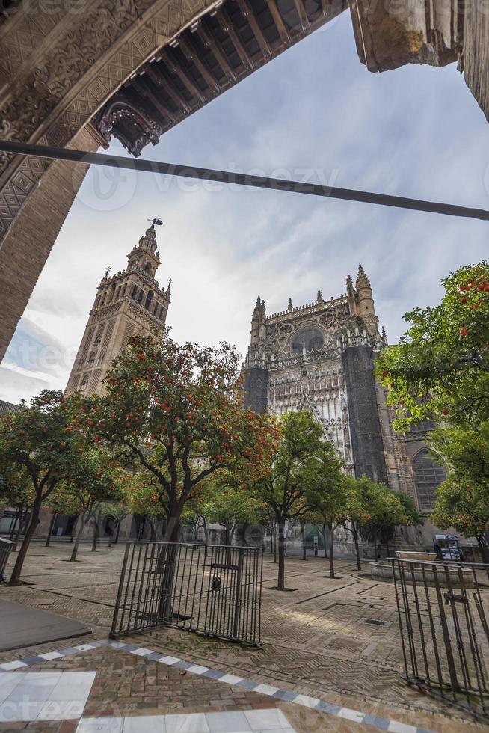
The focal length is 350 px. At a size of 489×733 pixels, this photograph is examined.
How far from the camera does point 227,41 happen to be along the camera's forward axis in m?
5.77

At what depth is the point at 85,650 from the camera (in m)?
4.84

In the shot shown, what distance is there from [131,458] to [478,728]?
8.52 meters

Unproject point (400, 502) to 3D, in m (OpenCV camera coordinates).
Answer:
(14.02, 12.20, 31.14)

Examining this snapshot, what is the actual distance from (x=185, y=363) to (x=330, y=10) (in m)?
7.79

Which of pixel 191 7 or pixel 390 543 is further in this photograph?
pixel 390 543

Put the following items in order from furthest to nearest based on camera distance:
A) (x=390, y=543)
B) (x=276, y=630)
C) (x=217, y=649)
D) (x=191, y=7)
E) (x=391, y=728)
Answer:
(x=390, y=543) → (x=276, y=630) → (x=217, y=649) → (x=191, y=7) → (x=391, y=728)

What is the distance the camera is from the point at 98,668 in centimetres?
425

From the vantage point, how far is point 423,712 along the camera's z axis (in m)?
3.71

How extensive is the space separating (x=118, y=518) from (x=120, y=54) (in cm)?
4081

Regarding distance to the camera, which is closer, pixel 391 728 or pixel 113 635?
pixel 391 728

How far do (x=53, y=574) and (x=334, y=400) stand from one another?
120 ft

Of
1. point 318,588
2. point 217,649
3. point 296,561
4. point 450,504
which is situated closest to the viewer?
point 217,649

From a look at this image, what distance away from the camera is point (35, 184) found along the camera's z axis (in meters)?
4.25

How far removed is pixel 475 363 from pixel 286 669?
647 centimetres

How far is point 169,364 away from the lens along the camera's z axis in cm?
991

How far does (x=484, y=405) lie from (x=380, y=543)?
31443 millimetres

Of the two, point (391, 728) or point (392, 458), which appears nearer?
point (391, 728)

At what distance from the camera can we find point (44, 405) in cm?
1233

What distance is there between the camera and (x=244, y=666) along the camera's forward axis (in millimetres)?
4750

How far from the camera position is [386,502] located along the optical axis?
90.1 feet

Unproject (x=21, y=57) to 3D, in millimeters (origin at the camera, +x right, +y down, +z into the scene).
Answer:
(-2218, -3064, 3441)

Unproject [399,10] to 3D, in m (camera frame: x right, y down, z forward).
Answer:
(1.22, -2.79, 2.71)
